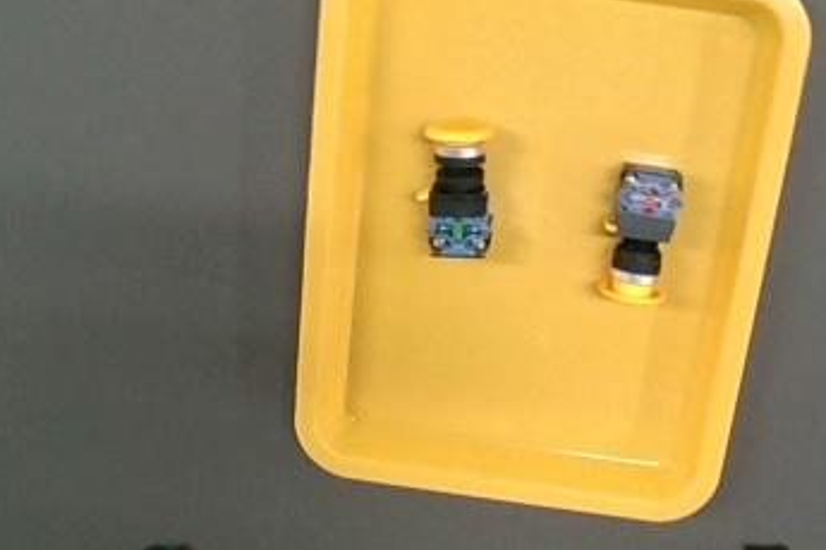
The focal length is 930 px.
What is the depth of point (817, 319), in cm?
56.4
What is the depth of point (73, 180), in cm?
57.0
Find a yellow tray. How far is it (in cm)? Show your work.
Location: (475, 379)
Endpoints: (309, 192), (764, 255)
Size in pixels = sqrt((764 - 309)^2 + (255 - 192)^2) = 459 px
Real size: about 26.2 cm
Depth = focal length * real size / size in pixels = 930 * 26.2 / 459 = 53.1 cm
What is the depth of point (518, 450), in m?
0.598
